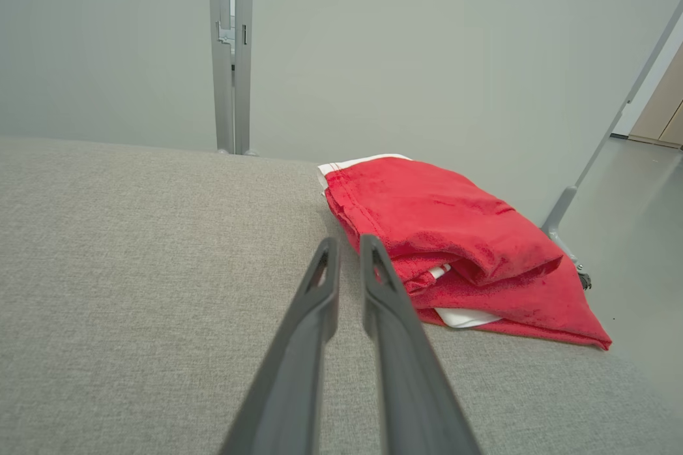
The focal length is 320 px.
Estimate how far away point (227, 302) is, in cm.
22.4
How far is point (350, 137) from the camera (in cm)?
77.5
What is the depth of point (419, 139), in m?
0.801
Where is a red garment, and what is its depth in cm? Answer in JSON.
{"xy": [401, 199], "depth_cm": 25.5}
